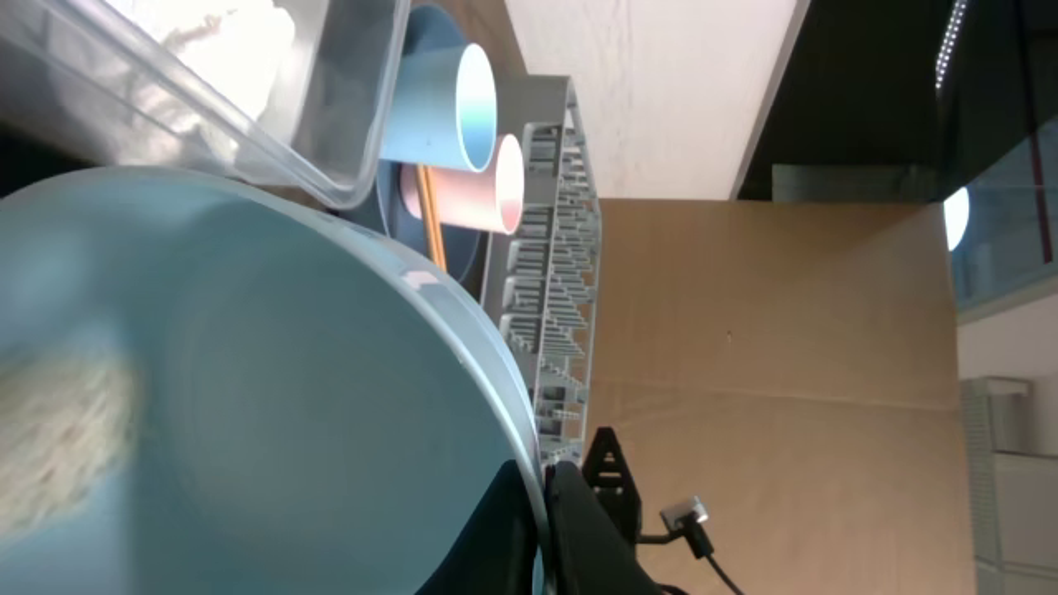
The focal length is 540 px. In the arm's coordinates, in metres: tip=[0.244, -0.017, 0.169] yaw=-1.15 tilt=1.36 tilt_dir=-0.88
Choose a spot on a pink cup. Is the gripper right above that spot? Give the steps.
Pink cup: pixel (480, 197)
Spot straight below the gripper: (96, 431)
Offset right in the image ≈ 0.298 m
Offset up in the image ≈ 0.049 m
Image right, in the arm's axes = (cos(yaw), sin(yaw)) = (cos(-1.15), sin(-1.15)) = (0.408, -0.913)
Image up, in the arm's axes = (-sin(yaw), cos(yaw)) = (0.913, 0.408)
Move = offset right · image right + offset up · image up = 0.298 · (0.408, -0.913) + 0.049 · (0.913, 0.408) = (0.166, -0.252) m
Goal = tip + move = (0.244, -0.017) + (0.166, -0.252) = (0.410, -0.269) m
Length of the move = √(0.166² + (-0.252)²) = 0.302 m
Lined up (within 0.02 m)? 0.302 ≥ 0.02, so no
